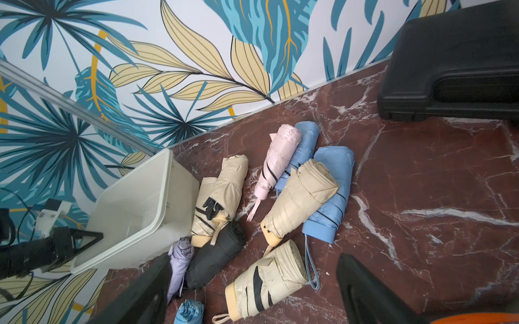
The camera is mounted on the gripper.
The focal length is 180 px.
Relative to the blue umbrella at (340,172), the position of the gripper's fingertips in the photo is lower.
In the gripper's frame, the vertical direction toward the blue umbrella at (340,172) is down.
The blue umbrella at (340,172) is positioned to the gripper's right.
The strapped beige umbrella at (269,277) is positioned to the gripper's right.
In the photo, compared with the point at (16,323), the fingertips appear higher.
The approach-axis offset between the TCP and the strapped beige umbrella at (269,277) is 12 cm.
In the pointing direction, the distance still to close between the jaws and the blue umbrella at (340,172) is 22 cm.
